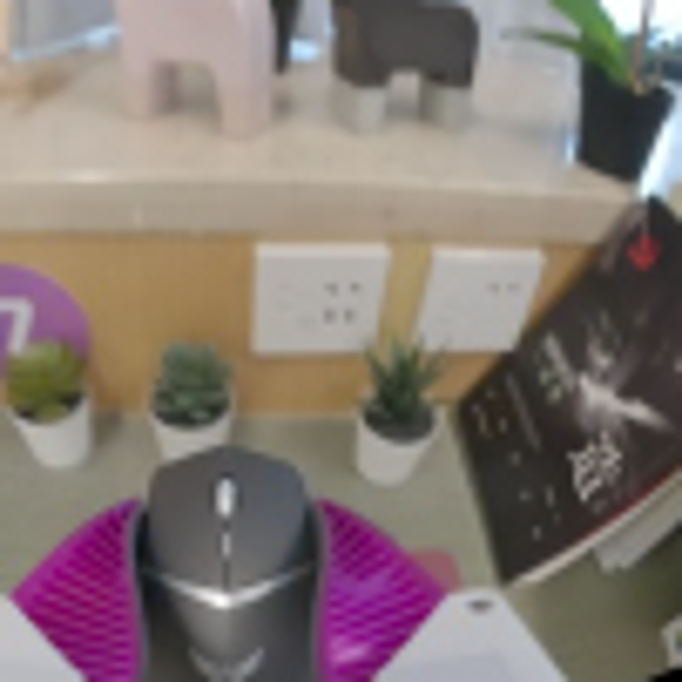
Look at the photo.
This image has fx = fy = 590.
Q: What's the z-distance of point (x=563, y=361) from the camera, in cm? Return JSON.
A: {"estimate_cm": 41.9}
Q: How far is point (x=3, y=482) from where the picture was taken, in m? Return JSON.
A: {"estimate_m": 0.391}
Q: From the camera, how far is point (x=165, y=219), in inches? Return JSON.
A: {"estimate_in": 14.0}
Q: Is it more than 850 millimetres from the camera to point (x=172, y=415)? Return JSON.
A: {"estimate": false}
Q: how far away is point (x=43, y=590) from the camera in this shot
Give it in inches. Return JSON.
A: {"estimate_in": 3.9}
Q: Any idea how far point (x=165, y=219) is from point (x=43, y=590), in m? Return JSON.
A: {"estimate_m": 0.292}
